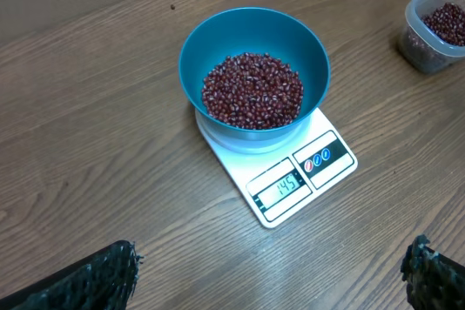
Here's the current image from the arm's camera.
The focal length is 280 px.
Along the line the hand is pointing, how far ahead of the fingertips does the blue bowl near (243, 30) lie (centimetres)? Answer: 32.0
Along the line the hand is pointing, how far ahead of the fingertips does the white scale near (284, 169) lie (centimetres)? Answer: 24.3
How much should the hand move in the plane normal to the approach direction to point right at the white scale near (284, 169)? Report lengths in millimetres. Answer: right: 13 / down: 97
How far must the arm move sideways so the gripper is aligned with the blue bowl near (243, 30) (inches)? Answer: left: 1.5
